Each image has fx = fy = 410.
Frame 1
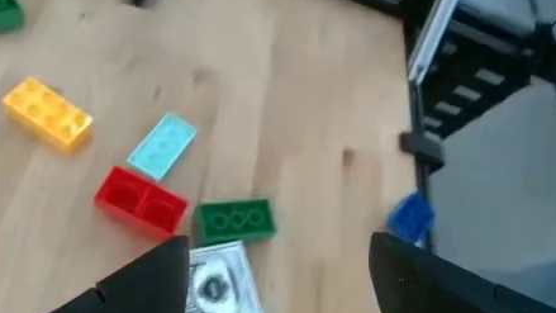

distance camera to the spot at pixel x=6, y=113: 0.32 m.
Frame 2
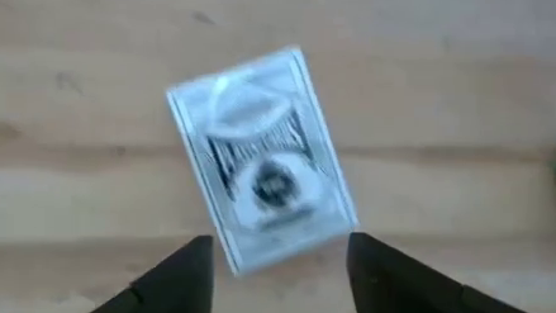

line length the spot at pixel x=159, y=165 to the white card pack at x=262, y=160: 0.05 m.
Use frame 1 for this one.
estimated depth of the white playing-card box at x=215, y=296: 0.30 m.
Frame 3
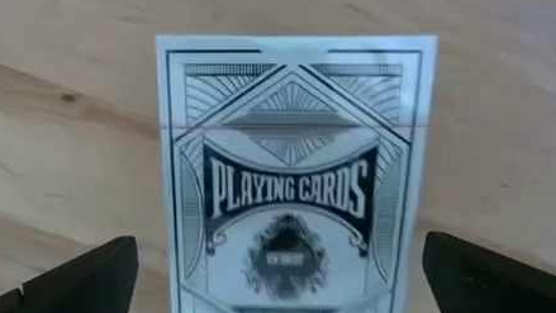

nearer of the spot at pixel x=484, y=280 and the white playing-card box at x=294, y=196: The spot at pixel x=484, y=280.
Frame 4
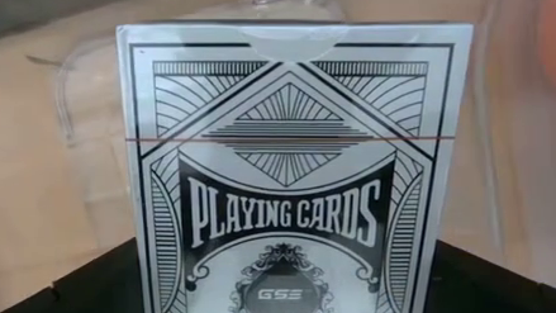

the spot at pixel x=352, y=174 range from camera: 0.08 m.
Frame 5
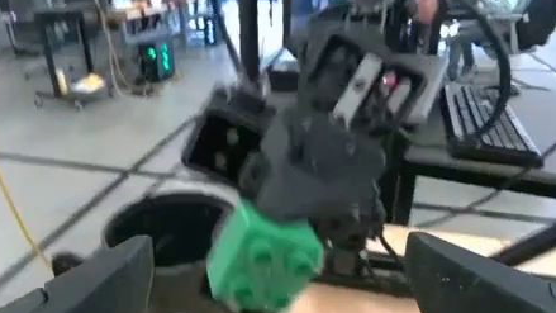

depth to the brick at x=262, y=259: 0.15 m.
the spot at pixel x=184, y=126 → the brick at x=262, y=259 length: 3.44 m.
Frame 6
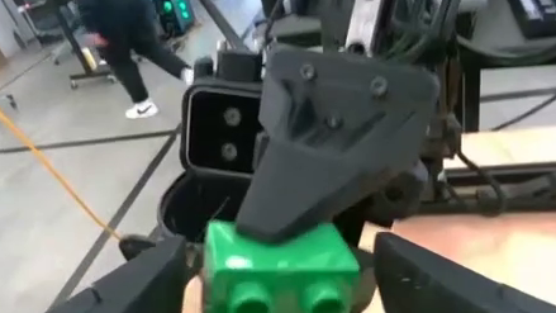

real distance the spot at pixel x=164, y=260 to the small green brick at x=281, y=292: 0.03 m.
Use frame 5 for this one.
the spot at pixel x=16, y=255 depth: 1.91 m.
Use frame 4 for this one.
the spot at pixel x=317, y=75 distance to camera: 0.08 m.
